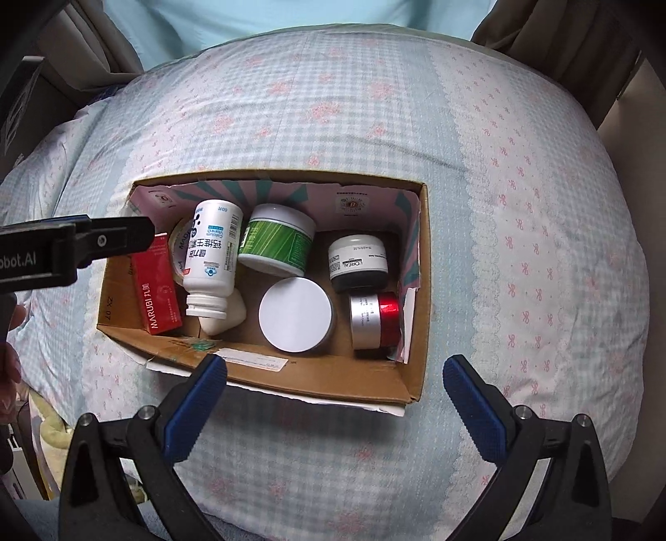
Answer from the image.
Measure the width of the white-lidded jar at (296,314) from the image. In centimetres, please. 6.9 centimeters
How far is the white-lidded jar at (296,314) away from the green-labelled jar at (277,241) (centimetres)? 6.6 centimeters
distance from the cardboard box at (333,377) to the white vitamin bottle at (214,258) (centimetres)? 13.7 centimeters
